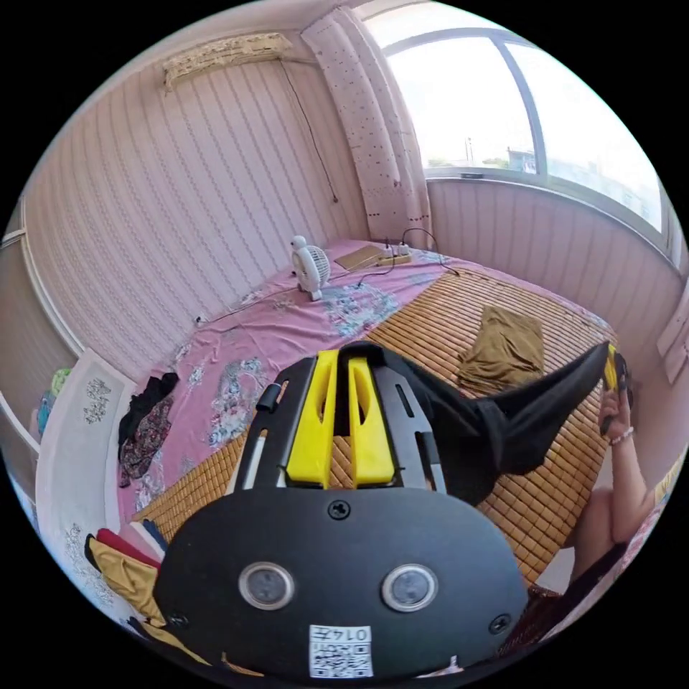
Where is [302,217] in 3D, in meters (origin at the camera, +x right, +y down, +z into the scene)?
(-0.366, -1.126, 1.454)

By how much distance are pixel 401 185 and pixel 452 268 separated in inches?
35.45

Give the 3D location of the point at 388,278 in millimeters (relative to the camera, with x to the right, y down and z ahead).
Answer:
(221, -381, 996)

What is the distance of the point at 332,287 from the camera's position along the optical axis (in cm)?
108.2

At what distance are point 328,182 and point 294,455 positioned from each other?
6.579 feet

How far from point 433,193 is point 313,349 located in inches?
60.12

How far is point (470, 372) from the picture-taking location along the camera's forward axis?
519 mm

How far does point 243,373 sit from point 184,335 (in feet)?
3.39

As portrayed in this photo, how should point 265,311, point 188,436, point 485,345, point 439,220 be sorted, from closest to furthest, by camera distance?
point 485,345 < point 188,436 < point 265,311 < point 439,220

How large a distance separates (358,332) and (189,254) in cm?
137.5

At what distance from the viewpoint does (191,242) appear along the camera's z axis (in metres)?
1.06

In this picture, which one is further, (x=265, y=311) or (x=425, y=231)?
(x=425, y=231)

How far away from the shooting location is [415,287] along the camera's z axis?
886mm

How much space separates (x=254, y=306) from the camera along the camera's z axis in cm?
122.9

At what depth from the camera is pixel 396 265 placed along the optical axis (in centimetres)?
106.5

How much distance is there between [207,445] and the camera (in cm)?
61.2

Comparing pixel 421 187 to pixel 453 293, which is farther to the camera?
pixel 421 187

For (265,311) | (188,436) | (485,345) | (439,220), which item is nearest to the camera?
(485,345)

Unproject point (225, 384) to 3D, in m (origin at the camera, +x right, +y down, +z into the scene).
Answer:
(-0.545, 0.148, 0.813)

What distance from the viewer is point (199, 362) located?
39.73 inches

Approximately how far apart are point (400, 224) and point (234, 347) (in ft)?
5.33

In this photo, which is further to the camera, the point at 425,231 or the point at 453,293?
the point at 425,231

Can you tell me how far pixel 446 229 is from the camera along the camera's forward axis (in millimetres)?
1351
